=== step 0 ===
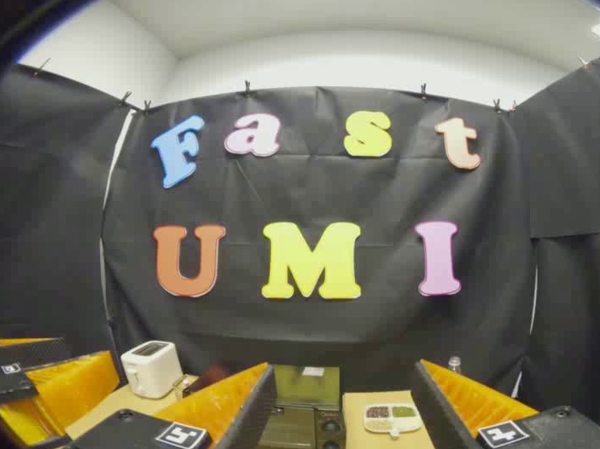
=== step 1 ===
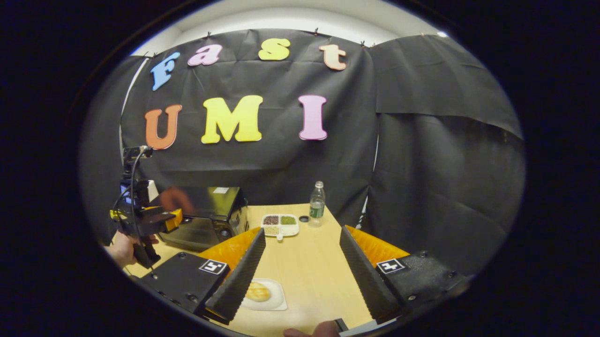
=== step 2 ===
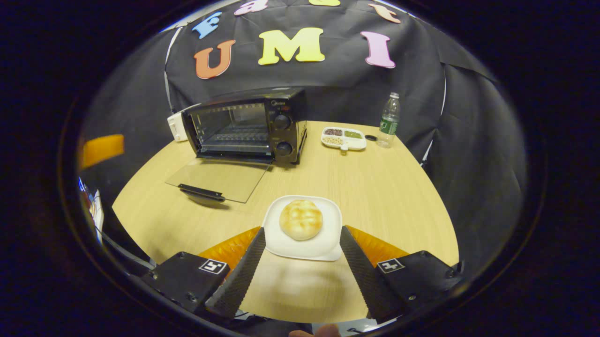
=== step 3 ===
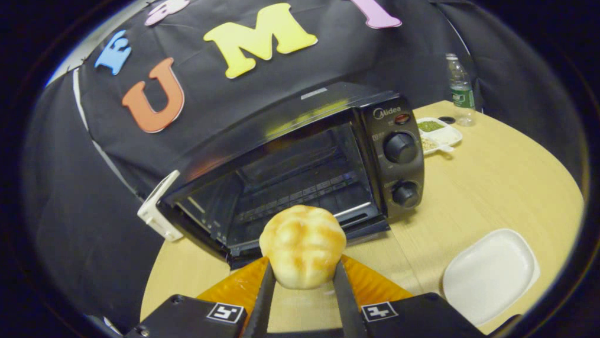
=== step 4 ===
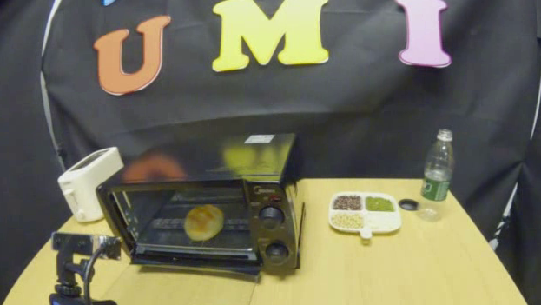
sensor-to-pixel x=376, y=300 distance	34.1 cm
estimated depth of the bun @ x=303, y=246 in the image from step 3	12.4 cm
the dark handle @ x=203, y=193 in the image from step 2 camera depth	26.5 cm
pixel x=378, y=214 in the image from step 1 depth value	86.9 cm
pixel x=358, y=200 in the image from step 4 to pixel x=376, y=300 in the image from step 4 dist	29.5 cm
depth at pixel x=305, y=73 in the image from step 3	55.5 cm
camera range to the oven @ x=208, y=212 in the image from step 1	34.2 cm
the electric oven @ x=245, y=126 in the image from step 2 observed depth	53.1 cm
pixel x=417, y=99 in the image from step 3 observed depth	57.5 cm
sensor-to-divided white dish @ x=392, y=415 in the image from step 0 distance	52.8 cm
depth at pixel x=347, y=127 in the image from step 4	80.6 cm
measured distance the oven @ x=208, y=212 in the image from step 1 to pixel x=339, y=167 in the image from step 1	75.2 cm
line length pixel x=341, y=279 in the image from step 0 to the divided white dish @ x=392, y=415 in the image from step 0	54.8 cm
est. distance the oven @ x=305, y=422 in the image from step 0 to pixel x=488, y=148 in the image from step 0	136.3 cm
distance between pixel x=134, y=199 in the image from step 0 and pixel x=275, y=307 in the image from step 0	74.3 cm
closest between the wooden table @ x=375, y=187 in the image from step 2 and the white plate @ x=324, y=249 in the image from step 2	the white plate
